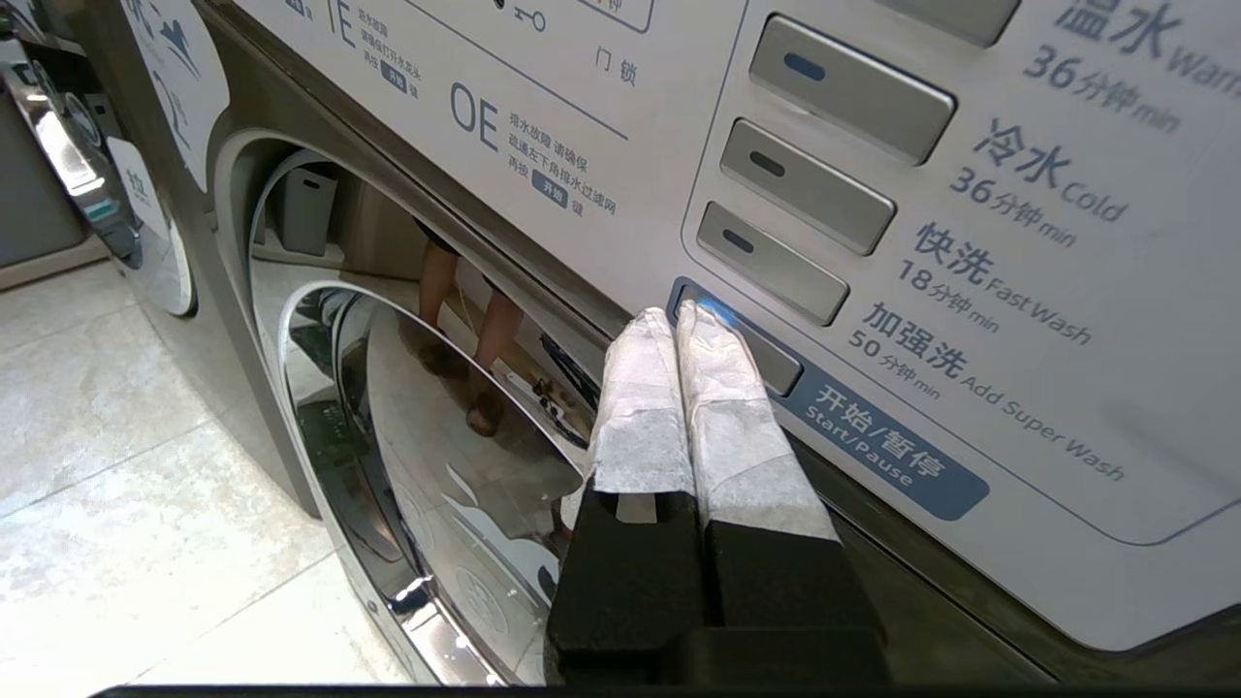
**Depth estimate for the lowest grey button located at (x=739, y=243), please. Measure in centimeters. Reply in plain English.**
The lowest grey button located at (x=739, y=243) lies at roughly 11.5 centimeters from the camera.

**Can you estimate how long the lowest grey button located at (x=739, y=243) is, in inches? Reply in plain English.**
At its longest, the lowest grey button located at (x=739, y=243) measures roughly 1.1 inches.

